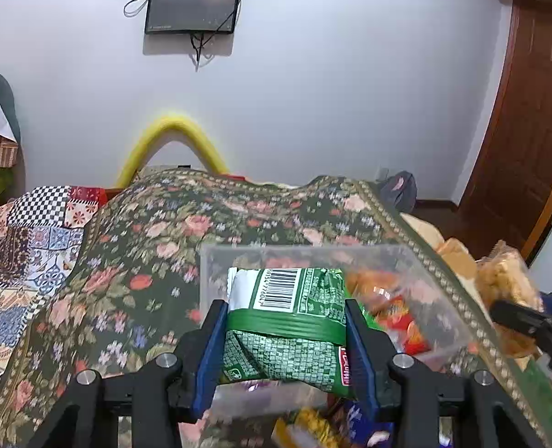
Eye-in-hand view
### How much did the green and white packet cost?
The photo can't show what the packet cost.

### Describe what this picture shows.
A black gripper is at a green and white packet above a pale open box of colourful items, on a bed with a dark floral cover against a plain light wall.

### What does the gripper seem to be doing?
Moving a packet into or out of a box

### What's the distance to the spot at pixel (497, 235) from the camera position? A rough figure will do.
about 159 centimeters

